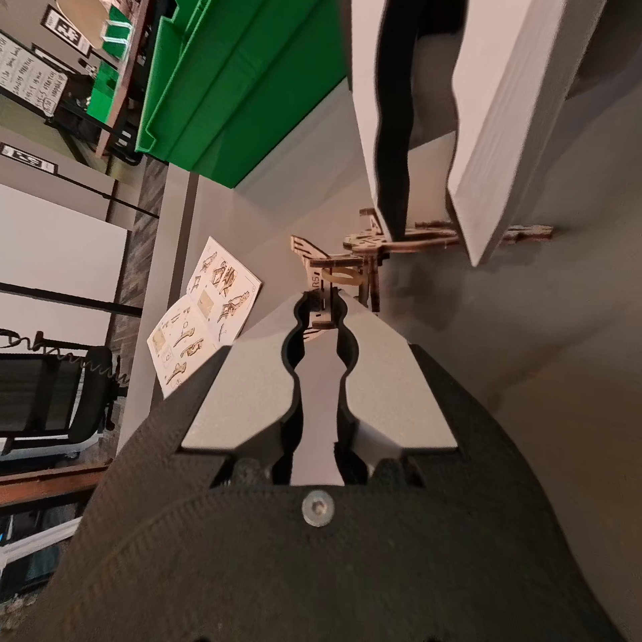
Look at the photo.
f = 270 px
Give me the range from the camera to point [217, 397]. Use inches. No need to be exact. It's 3 in away.
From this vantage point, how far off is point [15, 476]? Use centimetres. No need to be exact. 169 cm, roughly.
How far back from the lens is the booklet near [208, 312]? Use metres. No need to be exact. I'd say 0.32 m.
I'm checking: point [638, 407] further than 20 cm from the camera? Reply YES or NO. NO
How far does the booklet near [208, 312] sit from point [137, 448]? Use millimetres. About 272 mm, straight-line.
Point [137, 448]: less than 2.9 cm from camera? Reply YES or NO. NO
